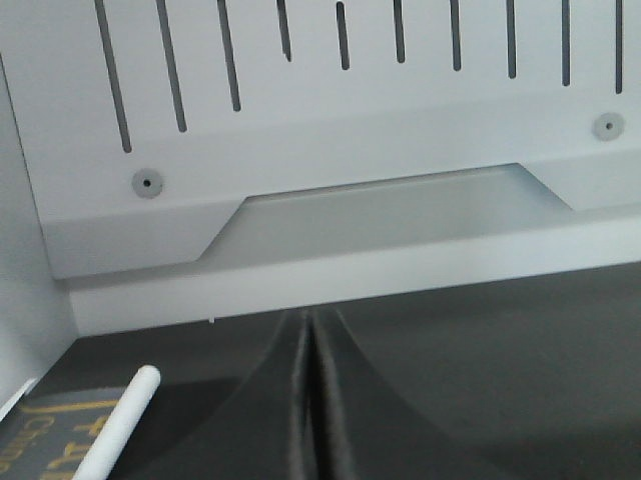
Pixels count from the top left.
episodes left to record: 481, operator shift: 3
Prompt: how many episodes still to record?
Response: There are 481 episodes left to record.

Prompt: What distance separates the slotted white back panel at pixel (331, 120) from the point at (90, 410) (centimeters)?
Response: around 58.4 cm

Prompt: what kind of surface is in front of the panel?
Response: It's a dark, nearly black flat surface.

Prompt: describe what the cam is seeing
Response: A white slotted panel stands behind a dark surface, with a white rod and a dark item with gold lettering at the lower left.

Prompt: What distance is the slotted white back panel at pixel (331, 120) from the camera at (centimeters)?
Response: around 87.2 cm

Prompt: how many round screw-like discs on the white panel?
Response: Two of them.

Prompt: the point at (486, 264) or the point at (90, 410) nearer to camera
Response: the point at (90, 410)

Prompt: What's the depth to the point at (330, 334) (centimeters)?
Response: around 10.1 cm

